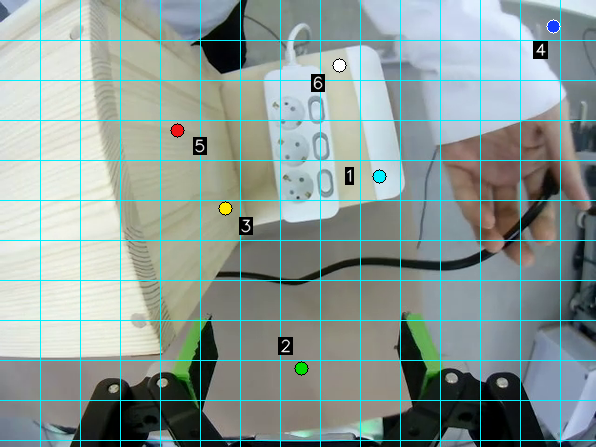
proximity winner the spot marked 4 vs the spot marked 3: The spot marked 3
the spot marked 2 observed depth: 53.5 centimeters
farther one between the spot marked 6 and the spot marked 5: The spot marked 6
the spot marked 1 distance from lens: 41.6 centimeters
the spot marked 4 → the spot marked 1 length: 185.0 centimeters
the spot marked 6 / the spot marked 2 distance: 46.5 centimeters
